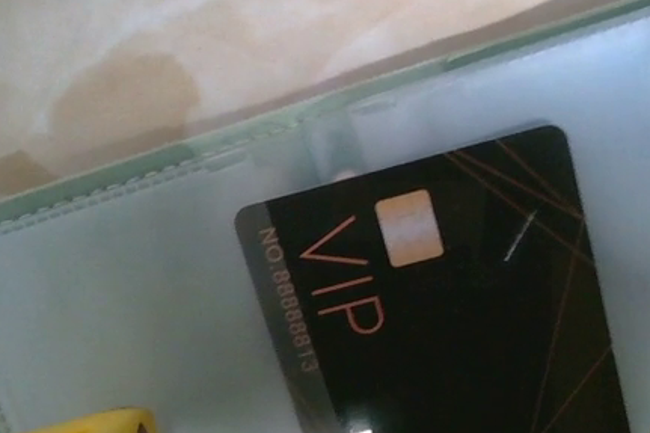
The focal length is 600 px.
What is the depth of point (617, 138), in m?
0.094
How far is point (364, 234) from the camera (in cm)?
9.4
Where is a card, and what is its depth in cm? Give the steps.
Pixel: (427, 287)
Opposite edges: (306, 432), (612, 349)
Span in pixels = sqrt((612 - 306)^2 + (432 - 349)^2) = 317 px
Physical span: about 5.3 cm
Distance = focal length * physical span / span in pixels = 600 * 5.3 / 317 = 10.0 cm
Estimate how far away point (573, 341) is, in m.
0.097
